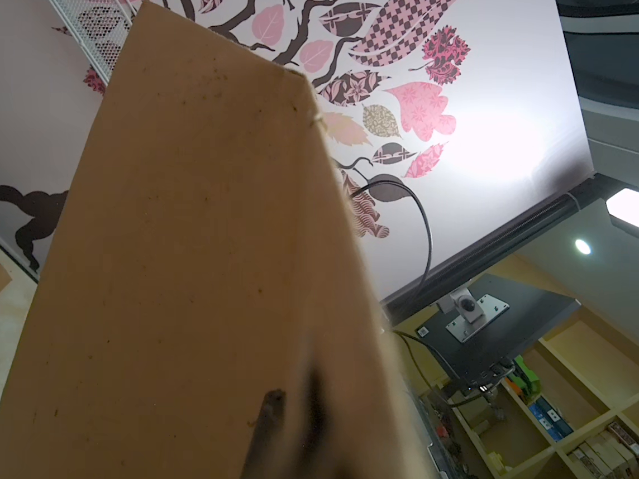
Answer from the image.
<question>Is it the case that the spot at pixel [627, 10] is closer to the camera than the spot at pixel [466, 313]? Answer yes or no.</question>
<answer>No.</answer>
<question>how far is the spot at pixel [627, 10] from the spot at pixel [391, 11] in real life
Answer in inches.</question>
<answer>About 71 inches.</answer>
<question>Estimate the distance that separates the spot at pixel [348, 129] and the spot at pixel [487, 316]. Answer in inches.</question>
<answer>About 17 inches.</answer>
<question>Depth of the spot at pixel [348, 129] from the viewer (inches)?</question>
<answer>About 25 inches.</answer>
<question>What distance separates the spot at pixel [391, 11] from the camera (inches)?</question>
<answer>About 22 inches.</answer>
<question>So how far is the spot at pixel [485, 101] from the spot at pixel [22, 255] (inches)?</question>
<answer>About 33 inches.</answer>
<question>How far from the camera would you say the spot at pixel [487, 316] is (inches)?</question>
<answer>About 30 inches.</answer>
<question>At what distance from the camera does the spot at pixel [22, 255] appear (inches)?</question>
<answer>About 23 inches.</answer>
